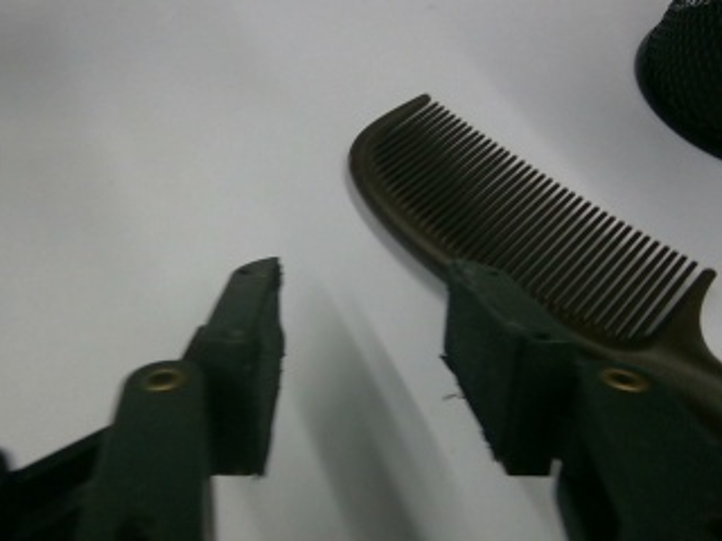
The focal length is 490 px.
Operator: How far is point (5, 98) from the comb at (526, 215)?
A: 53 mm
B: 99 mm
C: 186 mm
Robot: C
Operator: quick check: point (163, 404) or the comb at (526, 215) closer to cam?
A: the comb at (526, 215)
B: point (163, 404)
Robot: B
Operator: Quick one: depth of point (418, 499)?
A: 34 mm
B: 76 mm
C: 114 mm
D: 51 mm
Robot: C
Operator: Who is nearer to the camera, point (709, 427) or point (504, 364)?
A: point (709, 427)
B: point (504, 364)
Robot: B
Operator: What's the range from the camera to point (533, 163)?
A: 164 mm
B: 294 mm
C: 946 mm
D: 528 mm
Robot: A
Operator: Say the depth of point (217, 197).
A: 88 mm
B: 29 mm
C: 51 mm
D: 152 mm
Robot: D
